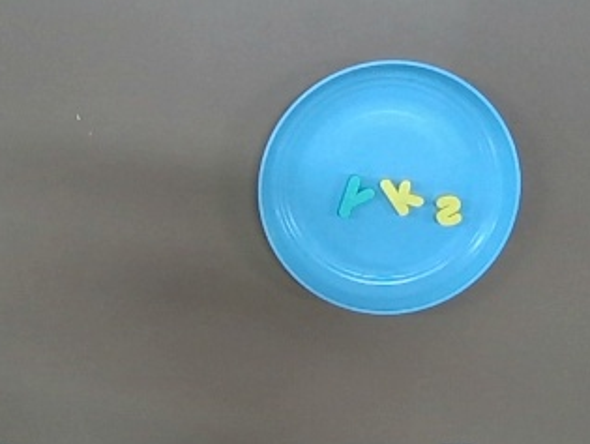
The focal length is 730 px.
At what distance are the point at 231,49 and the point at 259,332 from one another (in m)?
0.23

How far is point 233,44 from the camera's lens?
0.54 m

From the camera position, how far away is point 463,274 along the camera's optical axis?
57.3cm

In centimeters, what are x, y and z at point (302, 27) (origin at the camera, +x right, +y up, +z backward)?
(0.5, 14.7, -54.2)

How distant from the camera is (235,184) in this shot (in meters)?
0.57

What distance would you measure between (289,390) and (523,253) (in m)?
0.22

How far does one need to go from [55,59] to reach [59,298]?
195 millimetres

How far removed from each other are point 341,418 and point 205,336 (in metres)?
0.14

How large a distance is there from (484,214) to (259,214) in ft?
0.58

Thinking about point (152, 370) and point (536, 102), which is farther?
point (152, 370)

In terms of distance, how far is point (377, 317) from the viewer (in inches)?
23.82

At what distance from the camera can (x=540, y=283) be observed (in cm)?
60.0

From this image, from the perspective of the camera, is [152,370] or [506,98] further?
[152,370]

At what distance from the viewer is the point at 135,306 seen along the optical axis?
1.965 ft

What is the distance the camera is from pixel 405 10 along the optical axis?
1.773 ft

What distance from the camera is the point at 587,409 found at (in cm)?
63.1

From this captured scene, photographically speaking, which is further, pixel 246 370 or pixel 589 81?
pixel 246 370

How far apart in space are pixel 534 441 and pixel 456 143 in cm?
27.3

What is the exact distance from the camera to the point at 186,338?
60.7 centimetres

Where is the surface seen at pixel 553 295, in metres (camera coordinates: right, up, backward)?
(0.211, -0.059, -0.603)

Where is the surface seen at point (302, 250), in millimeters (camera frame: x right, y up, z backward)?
(6, -22, -575)
